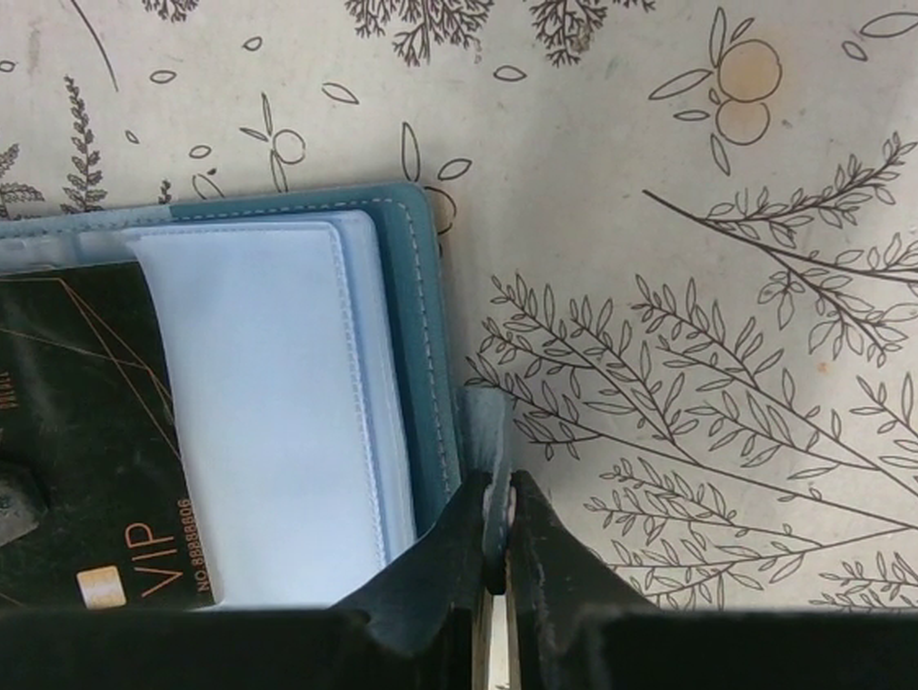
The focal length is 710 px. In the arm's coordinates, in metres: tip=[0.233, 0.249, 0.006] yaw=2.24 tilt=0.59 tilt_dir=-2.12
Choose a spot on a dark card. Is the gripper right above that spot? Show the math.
Dark card: at (13, 360)
Spot straight below the gripper: (503, 480)
Error right in the image: about -0.098 m
Error up in the image: about 0.028 m
Image right, in the arm's axes = (cos(yaw), sin(yaw)) = (cos(2.24), sin(2.24)) = (-0.620, 0.784)
Image up, in the arm's axes = (-sin(yaw), cos(yaw)) = (-0.784, -0.620)
Move = error right * image right + error up * image up = -0.098 * (-0.620, 0.784) + 0.028 * (-0.784, -0.620) = (0.039, -0.094) m
Goal = tip + move = (0.233, 0.249) + (0.039, -0.094) = (0.272, 0.155) m
Length of the move = sqrt(0.039^2 + (-0.094)^2) = 0.102 m
Lined up (within 0.02 m)? 0.102 >= 0.02, so no
